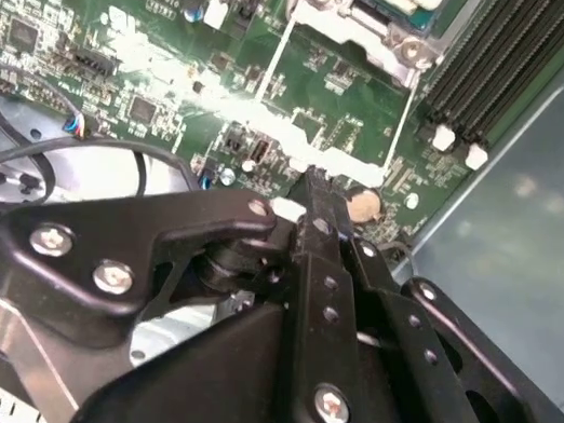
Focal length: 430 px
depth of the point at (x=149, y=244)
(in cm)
8

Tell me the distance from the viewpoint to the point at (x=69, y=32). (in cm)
19

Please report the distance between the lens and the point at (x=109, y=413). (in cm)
5

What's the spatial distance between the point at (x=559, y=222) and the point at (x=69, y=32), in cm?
22

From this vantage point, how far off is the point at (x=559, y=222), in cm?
17

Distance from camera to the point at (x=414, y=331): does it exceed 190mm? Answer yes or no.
No

